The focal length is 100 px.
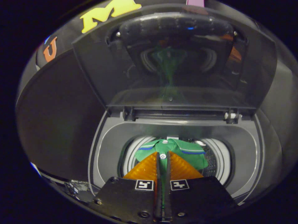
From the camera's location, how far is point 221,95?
0.456ft

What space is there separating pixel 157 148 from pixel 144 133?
0.074m

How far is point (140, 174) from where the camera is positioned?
0.087 meters

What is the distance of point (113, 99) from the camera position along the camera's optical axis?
210 mm

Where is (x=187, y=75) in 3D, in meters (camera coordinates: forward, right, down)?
(0.135, 0.057, -0.065)

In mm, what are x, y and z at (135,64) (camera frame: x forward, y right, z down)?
(140, -24, -84)

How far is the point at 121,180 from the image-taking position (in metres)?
0.068

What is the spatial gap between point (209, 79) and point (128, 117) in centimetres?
17.4

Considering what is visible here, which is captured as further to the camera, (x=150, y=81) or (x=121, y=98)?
(x=121, y=98)

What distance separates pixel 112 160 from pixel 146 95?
0.602ft

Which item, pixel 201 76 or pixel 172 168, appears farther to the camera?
pixel 201 76

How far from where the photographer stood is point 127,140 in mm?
229

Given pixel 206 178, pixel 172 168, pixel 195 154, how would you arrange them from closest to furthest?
pixel 206 178, pixel 172 168, pixel 195 154

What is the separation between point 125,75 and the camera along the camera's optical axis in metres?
0.160

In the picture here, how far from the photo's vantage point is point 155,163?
109 millimetres

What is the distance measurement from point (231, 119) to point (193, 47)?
0.520ft

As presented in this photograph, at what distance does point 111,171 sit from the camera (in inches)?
6.94
